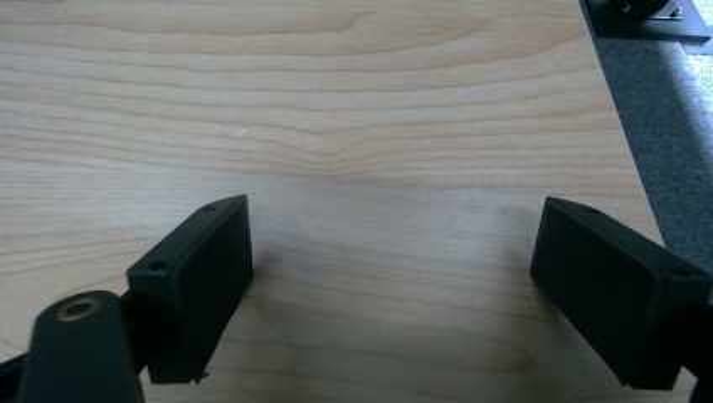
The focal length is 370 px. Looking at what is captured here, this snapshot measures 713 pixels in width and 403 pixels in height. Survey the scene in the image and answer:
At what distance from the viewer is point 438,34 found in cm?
15.1

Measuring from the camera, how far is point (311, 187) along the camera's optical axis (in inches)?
4.62

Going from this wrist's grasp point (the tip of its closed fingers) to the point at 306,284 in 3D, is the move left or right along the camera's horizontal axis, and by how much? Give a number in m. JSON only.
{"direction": "left", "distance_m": 0.023}

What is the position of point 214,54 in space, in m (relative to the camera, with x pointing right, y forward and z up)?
(-0.057, 0.146, 0.059)

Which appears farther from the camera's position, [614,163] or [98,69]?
[98,69]

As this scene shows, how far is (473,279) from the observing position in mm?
104

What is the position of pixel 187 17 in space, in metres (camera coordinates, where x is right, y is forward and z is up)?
(-0.072, 0.156, 0.079)

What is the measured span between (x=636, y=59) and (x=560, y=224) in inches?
47.18

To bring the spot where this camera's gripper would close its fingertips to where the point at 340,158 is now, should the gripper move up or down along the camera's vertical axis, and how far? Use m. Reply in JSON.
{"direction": "up", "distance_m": 0.021}

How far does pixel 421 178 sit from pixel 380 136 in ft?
0.069

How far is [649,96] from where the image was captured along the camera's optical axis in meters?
0.913

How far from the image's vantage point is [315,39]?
0.489 feet

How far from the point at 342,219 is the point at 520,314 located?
57mm

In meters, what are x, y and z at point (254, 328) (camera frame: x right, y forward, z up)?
(-0.027, 0.098, -0.034)

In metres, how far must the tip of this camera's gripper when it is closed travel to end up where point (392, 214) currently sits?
0.004

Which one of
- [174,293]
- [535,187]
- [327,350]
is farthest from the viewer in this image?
[535,187]

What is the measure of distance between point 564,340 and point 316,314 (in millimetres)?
66

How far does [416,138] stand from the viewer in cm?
12.6

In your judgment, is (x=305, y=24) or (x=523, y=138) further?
(x=305, y=24)

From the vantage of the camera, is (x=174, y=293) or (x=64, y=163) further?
(x=64, y=163)

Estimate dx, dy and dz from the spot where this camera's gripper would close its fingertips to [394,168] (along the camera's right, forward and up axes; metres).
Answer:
(0.004, 0.008, 0.017)

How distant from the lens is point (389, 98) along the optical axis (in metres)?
0.134

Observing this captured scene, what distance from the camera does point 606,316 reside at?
0.070m

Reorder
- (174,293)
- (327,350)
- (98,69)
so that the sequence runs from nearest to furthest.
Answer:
(174,293) < (327,350) < (98,69)

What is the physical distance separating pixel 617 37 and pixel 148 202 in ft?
4.207

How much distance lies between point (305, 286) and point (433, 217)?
4.4cm

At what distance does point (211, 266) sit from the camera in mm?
71
